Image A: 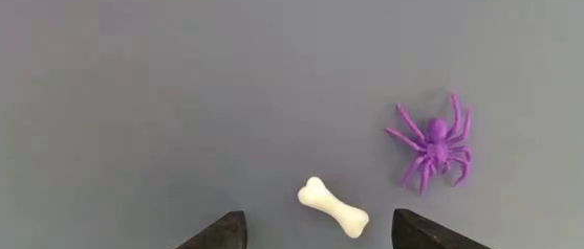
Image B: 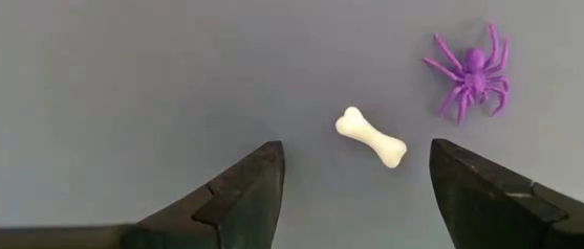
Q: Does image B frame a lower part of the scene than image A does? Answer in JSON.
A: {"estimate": "yes"}
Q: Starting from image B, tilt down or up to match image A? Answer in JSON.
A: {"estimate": "up"}
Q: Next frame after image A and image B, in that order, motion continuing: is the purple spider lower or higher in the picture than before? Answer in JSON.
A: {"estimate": "higher"}
